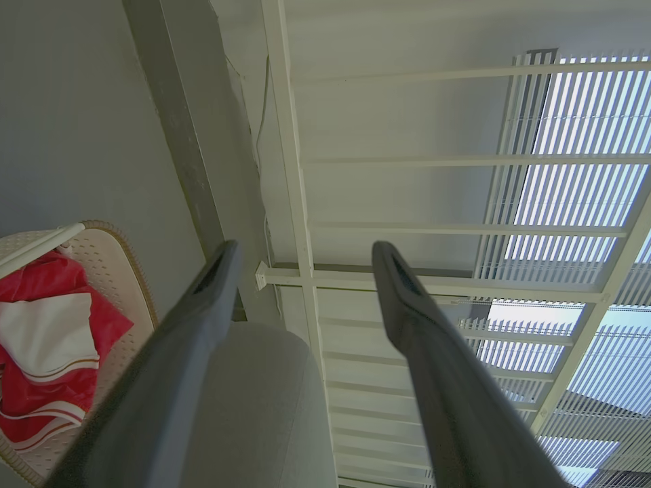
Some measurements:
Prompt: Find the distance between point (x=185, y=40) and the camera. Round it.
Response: About 61 centimeters.

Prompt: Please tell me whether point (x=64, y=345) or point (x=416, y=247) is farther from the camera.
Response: Point (x=416, y=247).

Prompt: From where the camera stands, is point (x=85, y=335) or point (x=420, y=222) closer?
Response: Point (x=85, y=335).

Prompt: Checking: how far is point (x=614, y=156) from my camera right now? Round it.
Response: About 79 centimeters.

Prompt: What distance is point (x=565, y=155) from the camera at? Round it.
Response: About 81 centimeters.

